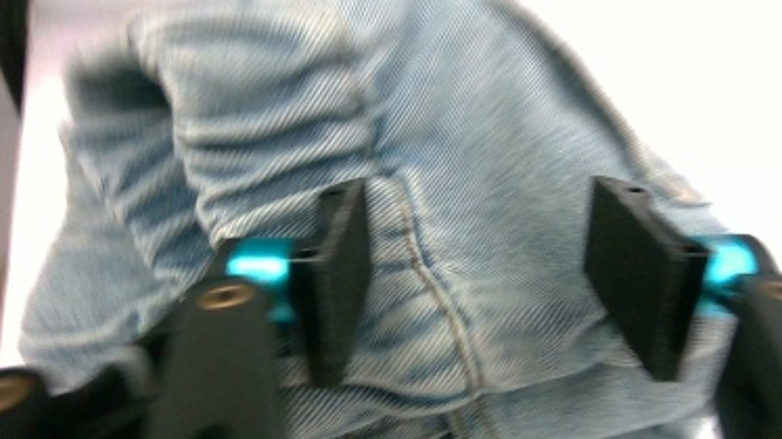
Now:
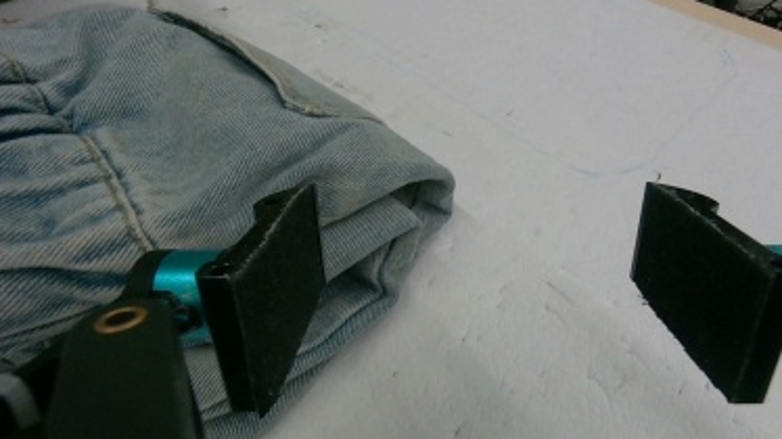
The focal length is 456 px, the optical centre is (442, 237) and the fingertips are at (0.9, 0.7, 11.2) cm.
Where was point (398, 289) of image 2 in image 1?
out of view
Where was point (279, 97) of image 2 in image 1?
[628, 168]
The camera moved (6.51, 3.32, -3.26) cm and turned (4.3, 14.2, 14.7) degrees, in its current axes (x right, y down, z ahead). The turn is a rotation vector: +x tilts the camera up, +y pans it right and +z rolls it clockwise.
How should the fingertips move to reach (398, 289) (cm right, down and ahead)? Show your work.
In image 1: out of view, so can't triangulate
Depth ≈ 17.0 cm
Right of the camera = (x - centre x) * depth / focal length = (398 - 442) * 17.0 / 456 = -1.6 cm
Down from the camera = (y - centre y) * depth / focal length = (289 - 237) * 17.0 / 456 = 1.9 cm
From the fingertips = (right, down, depth) - fingertips = (-1.6, 1.9, 17.0) - (0.9, 0.7, 11.2) = (-2.5, 1.2, 5.8) cm
Would the fingertips close on that exact spot? no
